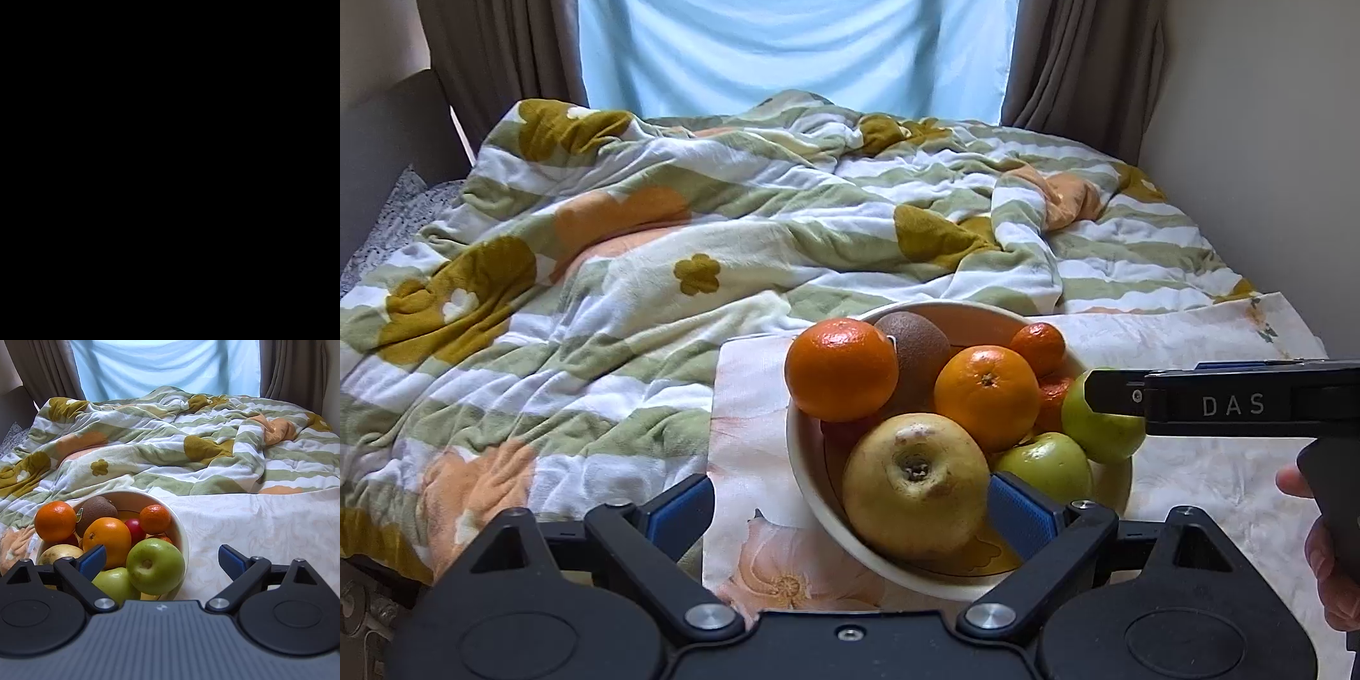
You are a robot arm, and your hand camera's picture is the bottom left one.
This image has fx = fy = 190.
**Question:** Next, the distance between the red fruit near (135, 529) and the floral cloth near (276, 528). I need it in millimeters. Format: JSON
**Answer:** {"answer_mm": 179}

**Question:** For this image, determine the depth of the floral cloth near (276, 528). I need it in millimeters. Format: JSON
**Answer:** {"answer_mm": 229}

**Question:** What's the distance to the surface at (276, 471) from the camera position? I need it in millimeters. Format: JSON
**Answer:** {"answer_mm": 546}

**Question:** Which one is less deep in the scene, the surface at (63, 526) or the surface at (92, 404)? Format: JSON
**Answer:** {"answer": "surface at (63, 526)"}

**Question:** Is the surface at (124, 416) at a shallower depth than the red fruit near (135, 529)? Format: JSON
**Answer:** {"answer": false}

